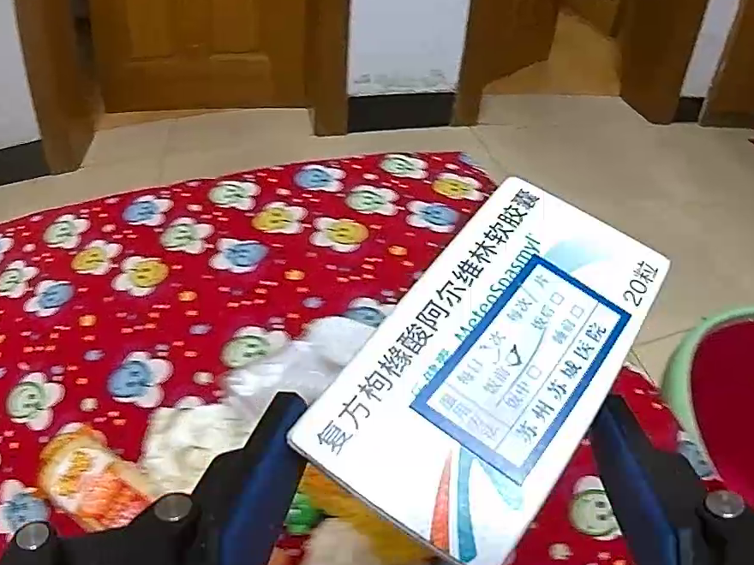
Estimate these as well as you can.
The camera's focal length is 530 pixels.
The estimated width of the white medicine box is 5 cm.
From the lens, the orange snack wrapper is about 18 cm away.
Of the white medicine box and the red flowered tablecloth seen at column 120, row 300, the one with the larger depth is the red flowered tablecloth.
